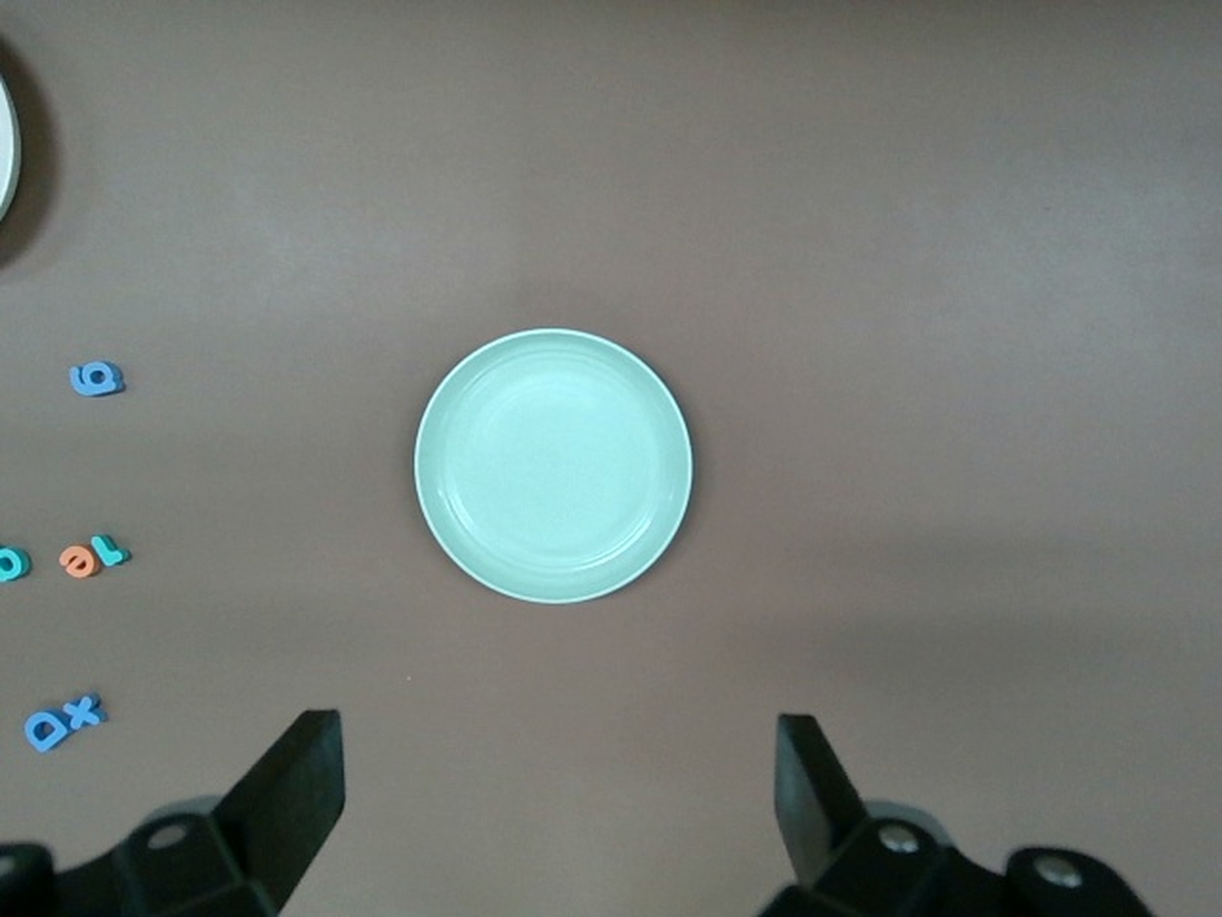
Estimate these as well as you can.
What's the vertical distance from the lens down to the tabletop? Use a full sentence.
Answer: The camera is 545 mm above the tabletop.
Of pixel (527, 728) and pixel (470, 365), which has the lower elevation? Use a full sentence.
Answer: The one that's lower is pixel (527, 728).
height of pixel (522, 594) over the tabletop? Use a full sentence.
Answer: Measured up from the tabletop, pixel (522, 594) is at 20 mm.
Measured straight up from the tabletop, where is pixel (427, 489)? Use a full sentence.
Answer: Relative to the tabletop, the height of pixel (427, 489) is 20 mm.
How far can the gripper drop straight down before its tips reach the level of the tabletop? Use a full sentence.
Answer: To bring its tips level with the tabletop, the hand must descend 391 mm.
